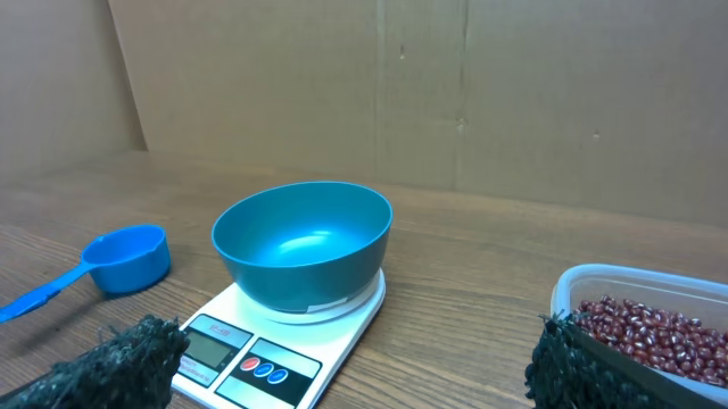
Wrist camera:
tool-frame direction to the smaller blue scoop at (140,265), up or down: Down
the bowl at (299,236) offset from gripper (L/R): Left: 7 centimeters
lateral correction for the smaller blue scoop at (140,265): Left: 25 centimeters
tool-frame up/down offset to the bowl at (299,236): Down: 14 centimeters
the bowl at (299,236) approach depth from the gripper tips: 29 centimeters
